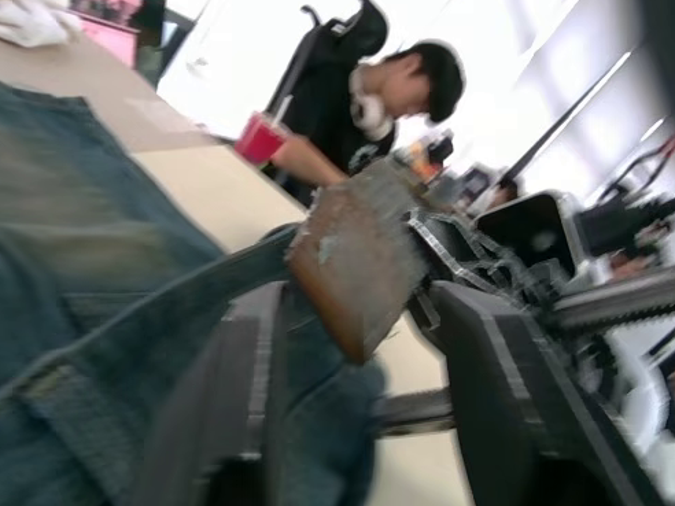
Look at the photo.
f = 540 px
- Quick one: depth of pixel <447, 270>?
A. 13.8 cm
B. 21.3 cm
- A
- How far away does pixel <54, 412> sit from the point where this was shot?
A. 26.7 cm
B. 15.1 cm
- B
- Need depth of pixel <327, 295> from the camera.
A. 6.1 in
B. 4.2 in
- B
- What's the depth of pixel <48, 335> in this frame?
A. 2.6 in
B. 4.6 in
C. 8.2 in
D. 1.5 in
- C
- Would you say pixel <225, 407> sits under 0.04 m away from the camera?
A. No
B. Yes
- A
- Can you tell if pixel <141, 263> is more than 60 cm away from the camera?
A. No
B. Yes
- A
